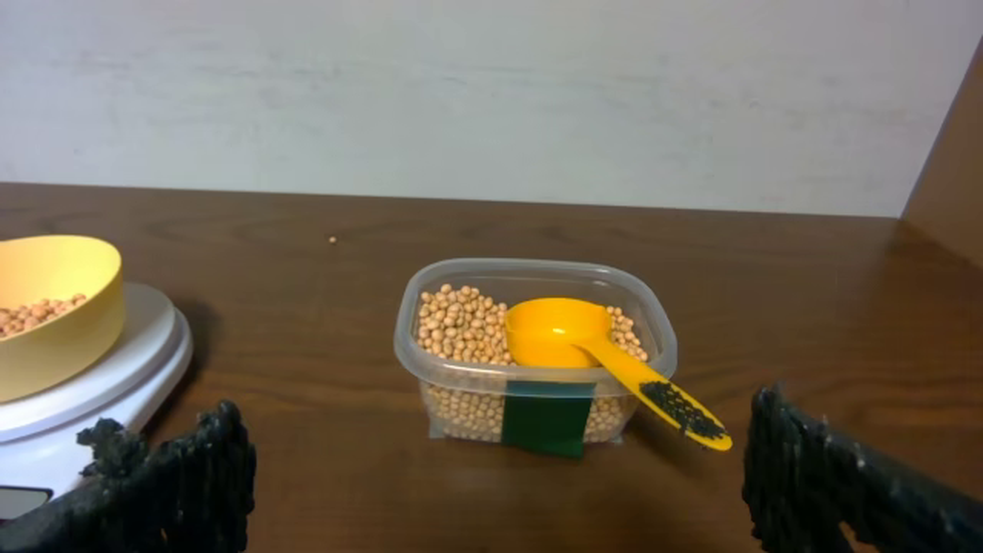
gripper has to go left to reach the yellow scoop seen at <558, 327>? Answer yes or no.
no
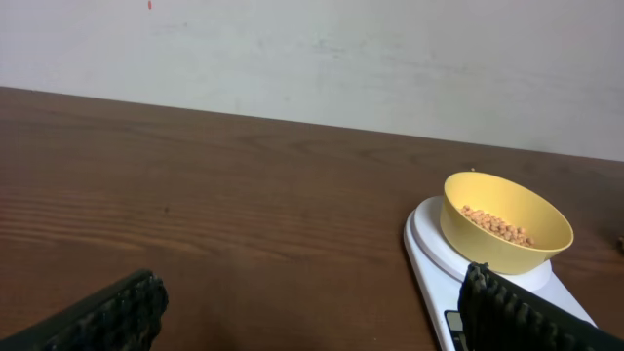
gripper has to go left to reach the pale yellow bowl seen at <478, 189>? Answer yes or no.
no
